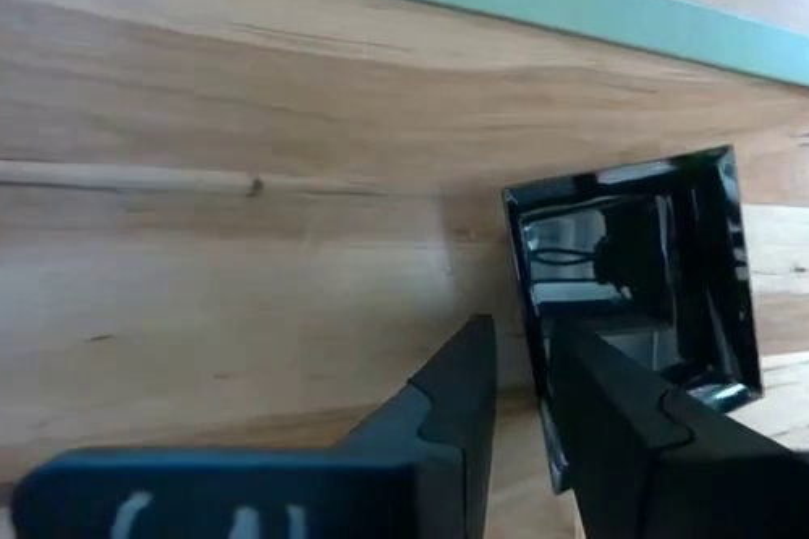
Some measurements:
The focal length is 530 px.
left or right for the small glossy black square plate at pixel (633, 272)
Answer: right
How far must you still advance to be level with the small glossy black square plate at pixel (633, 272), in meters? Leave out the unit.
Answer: 0.009
